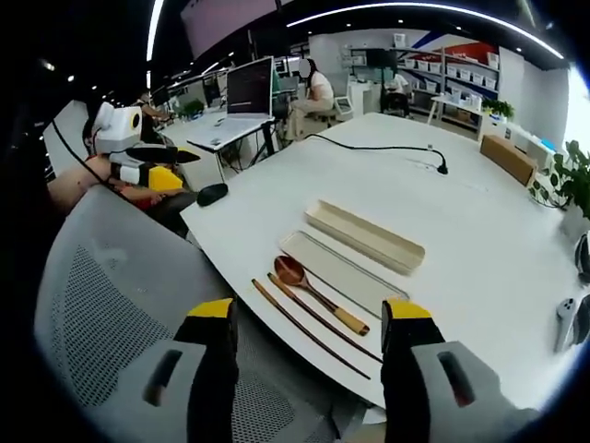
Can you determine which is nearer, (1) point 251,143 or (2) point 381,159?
(2) point 381,159

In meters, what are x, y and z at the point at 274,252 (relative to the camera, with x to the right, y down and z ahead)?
(-0.054, 0.065, 0.356)

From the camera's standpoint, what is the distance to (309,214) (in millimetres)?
405

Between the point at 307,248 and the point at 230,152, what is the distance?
2485mm

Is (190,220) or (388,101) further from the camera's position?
(388,101)

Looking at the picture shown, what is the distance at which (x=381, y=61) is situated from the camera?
3068 millimetres

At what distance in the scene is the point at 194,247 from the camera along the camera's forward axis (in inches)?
14.98

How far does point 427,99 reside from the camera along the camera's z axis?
3.660 m

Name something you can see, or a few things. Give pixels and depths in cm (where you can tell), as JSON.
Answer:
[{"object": "wooden spoon", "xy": [313, 293], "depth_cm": 28.1}, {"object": "black mouse", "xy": [212, 194], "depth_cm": 50.5}, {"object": "grey mesh chair", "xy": [101, 295]}, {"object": "small microphone", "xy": [387, 148], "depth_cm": 58.7}, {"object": "person", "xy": [318, 88]}, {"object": "beige cutlery case", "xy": [364, 235], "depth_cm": 34.8}]

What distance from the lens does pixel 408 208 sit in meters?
0.395

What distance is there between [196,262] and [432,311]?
0.423m

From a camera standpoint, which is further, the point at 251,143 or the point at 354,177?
the point at 251,143

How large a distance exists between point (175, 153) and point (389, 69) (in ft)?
16.684

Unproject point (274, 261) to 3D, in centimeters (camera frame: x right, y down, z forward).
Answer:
(-5.2, 7.9, 34.0)

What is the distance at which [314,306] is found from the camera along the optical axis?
0.875ft

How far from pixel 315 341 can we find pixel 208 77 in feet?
17.714

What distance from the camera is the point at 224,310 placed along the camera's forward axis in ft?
0.288

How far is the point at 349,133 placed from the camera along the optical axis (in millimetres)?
792
